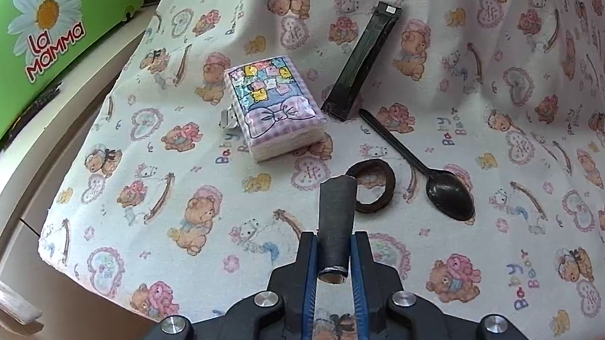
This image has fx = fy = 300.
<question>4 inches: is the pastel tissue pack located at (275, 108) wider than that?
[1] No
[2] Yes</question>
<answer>1</answer>
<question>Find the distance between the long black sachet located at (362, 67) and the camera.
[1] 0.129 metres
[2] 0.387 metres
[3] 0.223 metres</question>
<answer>3</answer>
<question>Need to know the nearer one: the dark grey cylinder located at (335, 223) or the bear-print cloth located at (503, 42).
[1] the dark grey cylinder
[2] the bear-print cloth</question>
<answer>1</answer>
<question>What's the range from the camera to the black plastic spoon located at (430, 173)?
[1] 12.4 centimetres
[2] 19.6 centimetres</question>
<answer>2</answer>
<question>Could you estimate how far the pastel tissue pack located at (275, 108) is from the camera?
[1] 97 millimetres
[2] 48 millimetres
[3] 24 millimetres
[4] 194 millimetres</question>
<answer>4</answer>
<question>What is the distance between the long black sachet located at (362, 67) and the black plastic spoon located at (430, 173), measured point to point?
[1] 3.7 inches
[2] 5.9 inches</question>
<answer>1</answer>
